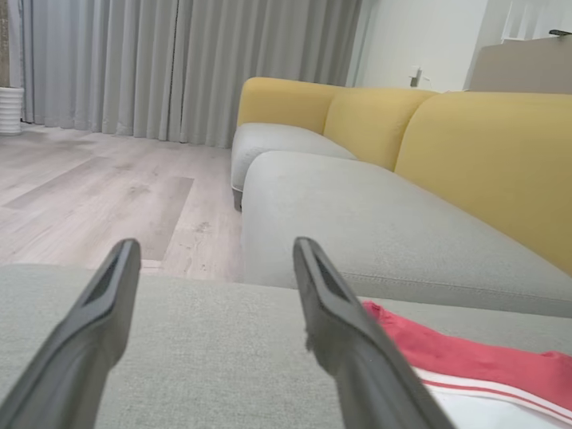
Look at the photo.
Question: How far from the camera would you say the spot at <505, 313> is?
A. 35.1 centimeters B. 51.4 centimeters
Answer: B.

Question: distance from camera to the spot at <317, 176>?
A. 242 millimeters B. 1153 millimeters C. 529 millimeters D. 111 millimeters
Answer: B.

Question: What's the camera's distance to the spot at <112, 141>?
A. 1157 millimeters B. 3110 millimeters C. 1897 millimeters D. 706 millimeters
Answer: B.

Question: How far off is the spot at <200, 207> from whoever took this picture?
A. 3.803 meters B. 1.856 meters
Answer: B.

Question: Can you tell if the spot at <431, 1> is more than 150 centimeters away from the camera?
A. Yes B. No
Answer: A.

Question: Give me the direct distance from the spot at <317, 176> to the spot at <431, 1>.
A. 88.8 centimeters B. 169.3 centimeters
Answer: B.

